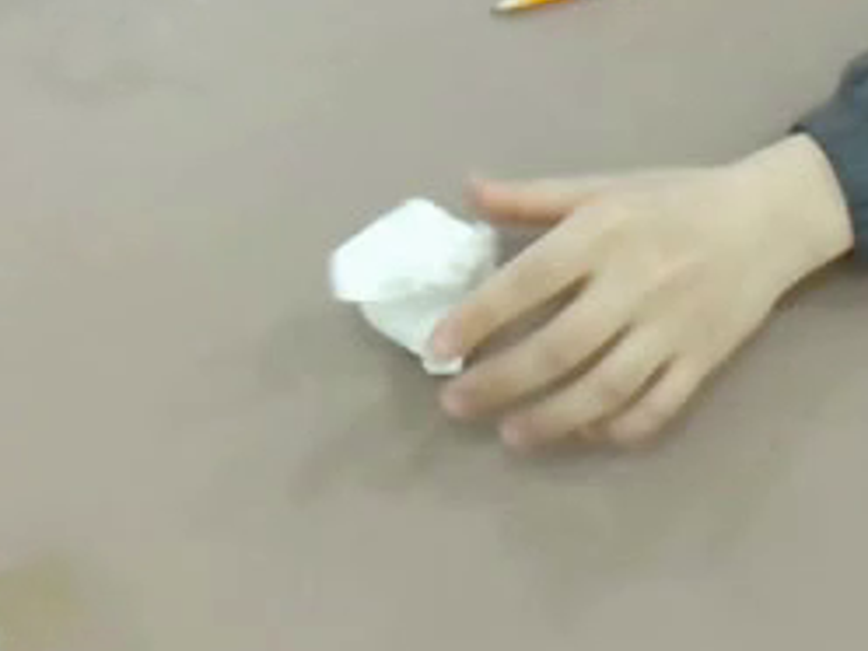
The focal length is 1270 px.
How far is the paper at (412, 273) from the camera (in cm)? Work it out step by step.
Physical size ≈ 5.7 cm
Edge pixels: (387, 335), (439, 209)
Size in the image = √((439 − 387)² + (335 − 209)²) = 136 px
Depth = focal length × physical size / size in the image = 1270 × 5.7 / 136 = 53.2 cm
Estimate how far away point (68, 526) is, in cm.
49.6
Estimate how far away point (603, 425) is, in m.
0.481
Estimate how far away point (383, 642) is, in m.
0.475
